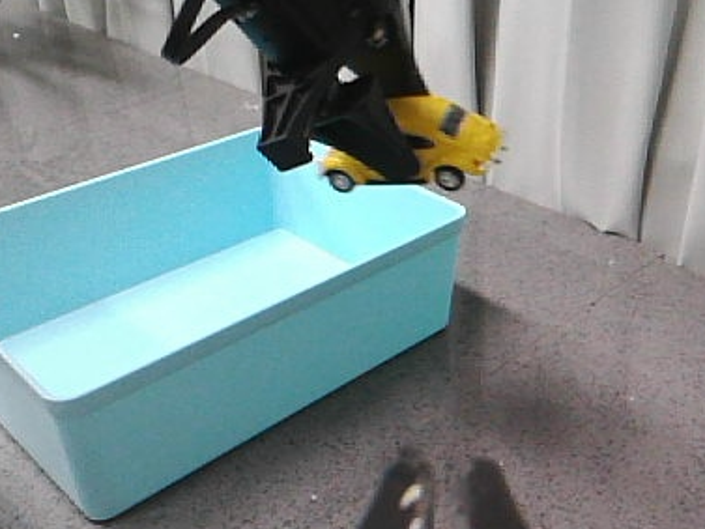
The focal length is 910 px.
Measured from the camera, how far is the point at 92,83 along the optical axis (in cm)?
121.5

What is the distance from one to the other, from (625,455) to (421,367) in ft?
0.528

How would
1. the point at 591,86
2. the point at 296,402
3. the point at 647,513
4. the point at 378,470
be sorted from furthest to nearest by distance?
the point at 591,86
the point at 296,402
the point at 378,470
the point at 647,513

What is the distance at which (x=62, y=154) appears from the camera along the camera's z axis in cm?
101.8

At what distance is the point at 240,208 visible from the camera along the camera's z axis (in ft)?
2.691

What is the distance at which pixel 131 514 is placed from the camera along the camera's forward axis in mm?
553

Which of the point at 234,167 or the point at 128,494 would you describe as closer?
the point at 128,494

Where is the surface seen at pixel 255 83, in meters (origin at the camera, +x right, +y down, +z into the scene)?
(-0.121, -0.228, 1.171)

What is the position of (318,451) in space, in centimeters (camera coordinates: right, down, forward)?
(-2.1, 12.0, 59.2)

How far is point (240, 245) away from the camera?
82.3cm

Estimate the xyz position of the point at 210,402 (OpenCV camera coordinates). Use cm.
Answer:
(-8.5, 8.3, 56.1)

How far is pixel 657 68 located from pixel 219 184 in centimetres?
38.2

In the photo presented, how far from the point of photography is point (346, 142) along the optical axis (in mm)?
482

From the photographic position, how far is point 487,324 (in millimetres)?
713

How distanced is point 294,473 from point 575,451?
18.1cm

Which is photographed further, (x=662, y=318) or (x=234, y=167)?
(x=234, y=167)

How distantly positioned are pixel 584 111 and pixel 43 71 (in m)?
0.766

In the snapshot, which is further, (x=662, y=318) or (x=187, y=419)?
(x=662, y=318)

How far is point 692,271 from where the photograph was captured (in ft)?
2.516

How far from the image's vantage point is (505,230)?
845 millimetres

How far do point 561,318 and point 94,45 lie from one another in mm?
898

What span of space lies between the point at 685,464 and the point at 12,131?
32.39 inches

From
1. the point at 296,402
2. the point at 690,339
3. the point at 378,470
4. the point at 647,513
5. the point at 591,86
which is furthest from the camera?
the point at 591,86
